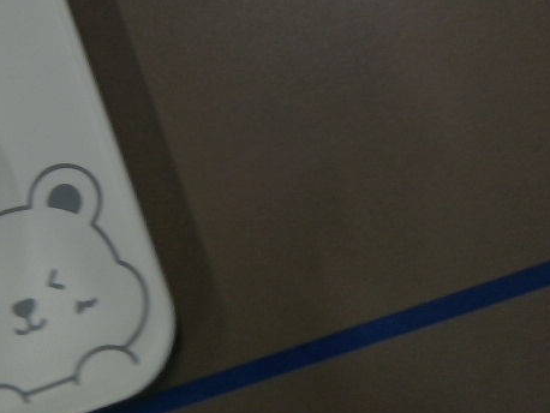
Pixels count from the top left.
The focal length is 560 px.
i need the depth for the spot at (135,228)
Answer: 256 mm.
i need the depth for the spot at (23,11)
Answer: 258 mm.
i need the depth for the spot at (75,352)
Answer: 260 mm.
i need the depth for the spot at (186,393)
Answer: 256 mm.
i need the depth for the spot at (72,234)
Answer: 259 mm.
